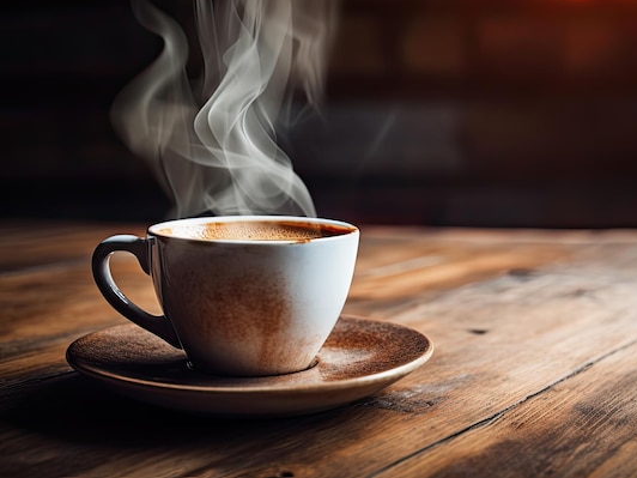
1. What's the straight distance from the saucer rim at column 256, row 391 over to the cup handle at column 115, row 291? Tell me briefly.
Roughly 112 mm.
2. From where this photo was taken, how far away is the cup rim at column 250, row 217? Tell me briefly.
622 mm.
3. Distance of the white ceramic cup from the lens? Tell me briefly.
It's roughly 540 mm from the lens.
4. Is the cup handle farther from the camera than the saucer rim at column 256, row 391, or is it the other way around? Tell me briefly.
It's the cup handle.
5. Distance from the white ceramic cup at column 241, row 288 to the cup rim at column 250, row 217? Tell me briefly.
87 mm
6. What's the depth of the surface at column 196, row 228 in this frame? Tell me briefly.
About 604 mm from the camera.
7. Quick one: depth of the surface at column 175, row 313? Tell me briefly.
Depth: 561 mm.
8. How far from the camera would you say the surface at column 326, row 286 is? Tell me briefly.
I'd estimate 564 mm.
